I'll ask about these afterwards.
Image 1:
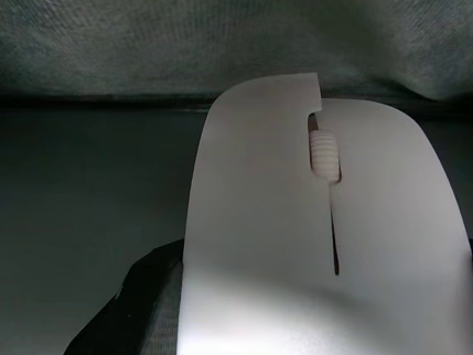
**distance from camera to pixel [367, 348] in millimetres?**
about 70 millimetres

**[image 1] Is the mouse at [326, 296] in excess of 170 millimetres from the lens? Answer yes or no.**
no

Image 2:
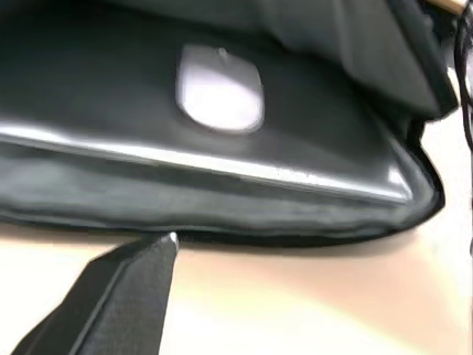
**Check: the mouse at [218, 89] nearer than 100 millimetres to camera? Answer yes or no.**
no

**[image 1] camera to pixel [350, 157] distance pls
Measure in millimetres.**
about 92 millimetres

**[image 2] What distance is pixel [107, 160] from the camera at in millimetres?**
about 239 millimetres

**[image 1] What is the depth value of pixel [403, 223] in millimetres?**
about 83 millimetres

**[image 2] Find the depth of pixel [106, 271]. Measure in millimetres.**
about 75 millimetres

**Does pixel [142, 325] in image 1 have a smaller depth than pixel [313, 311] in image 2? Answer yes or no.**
yes

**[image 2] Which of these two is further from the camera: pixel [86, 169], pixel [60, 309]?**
pixel [86, 169]

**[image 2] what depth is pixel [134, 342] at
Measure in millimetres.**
about 75 millimetres

